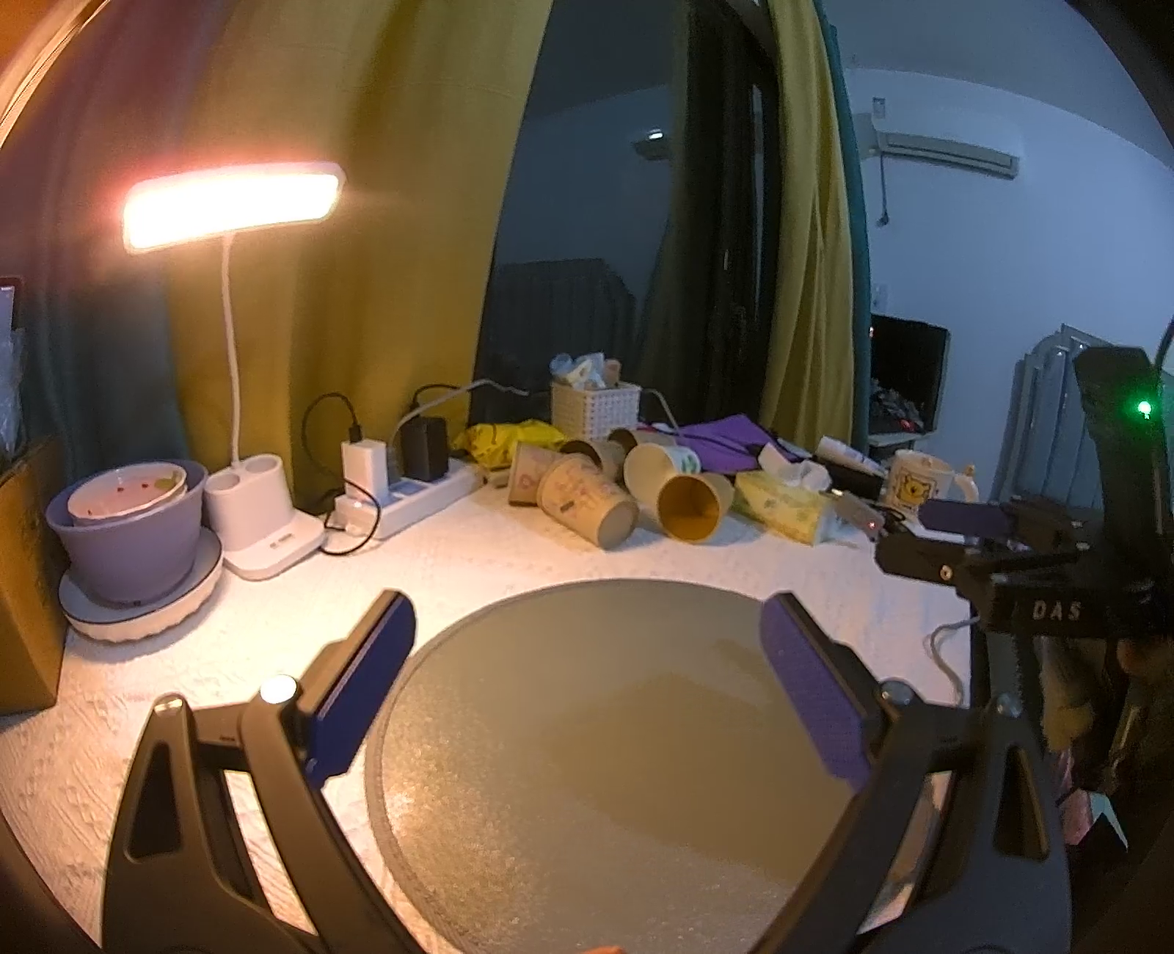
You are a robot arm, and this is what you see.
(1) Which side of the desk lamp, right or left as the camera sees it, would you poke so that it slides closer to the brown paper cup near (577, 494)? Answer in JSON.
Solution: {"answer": "left"}
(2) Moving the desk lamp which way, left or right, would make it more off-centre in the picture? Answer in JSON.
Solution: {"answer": "left"}
